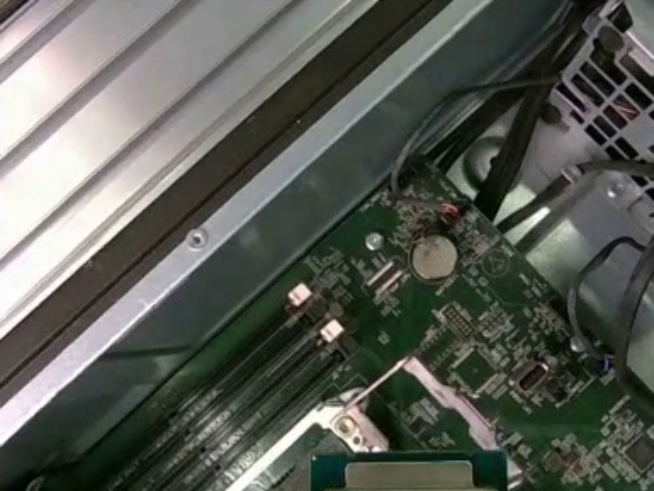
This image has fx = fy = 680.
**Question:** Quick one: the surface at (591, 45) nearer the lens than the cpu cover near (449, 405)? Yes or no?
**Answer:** yes

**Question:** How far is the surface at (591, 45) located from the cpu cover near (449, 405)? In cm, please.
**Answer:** 15.9 centimetres

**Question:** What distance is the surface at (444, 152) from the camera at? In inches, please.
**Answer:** 12.8 inches

